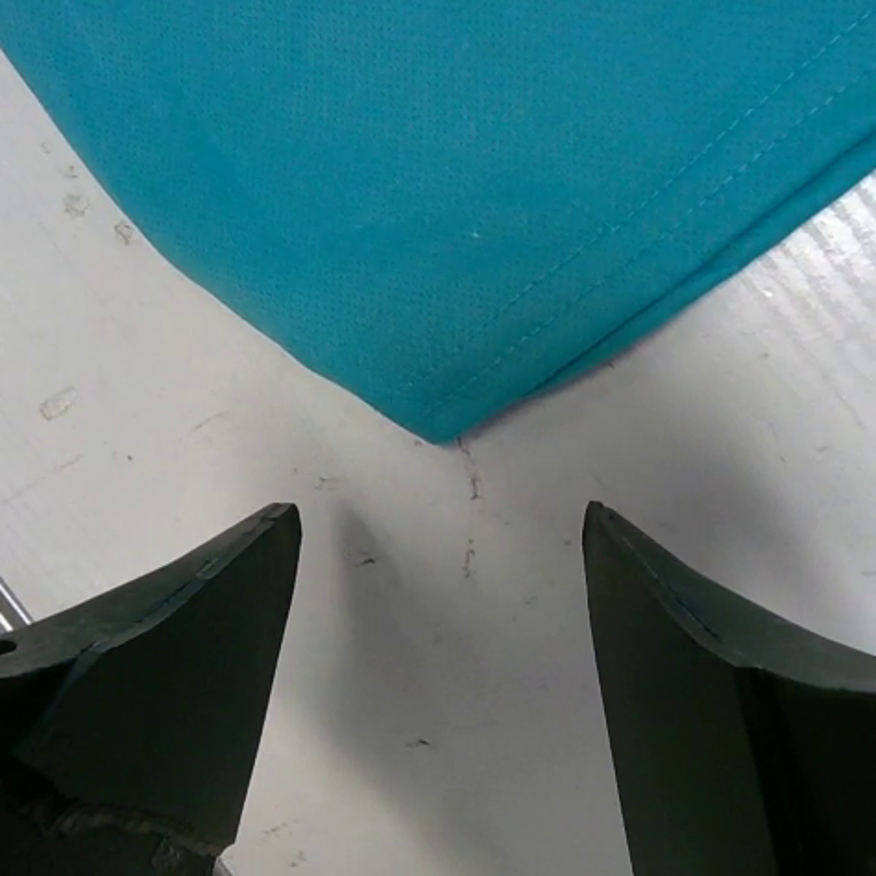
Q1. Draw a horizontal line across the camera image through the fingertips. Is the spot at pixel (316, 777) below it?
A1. Yes.

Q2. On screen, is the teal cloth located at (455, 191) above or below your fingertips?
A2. Above.

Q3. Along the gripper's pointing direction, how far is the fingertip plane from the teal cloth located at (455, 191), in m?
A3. 0.054 meters.

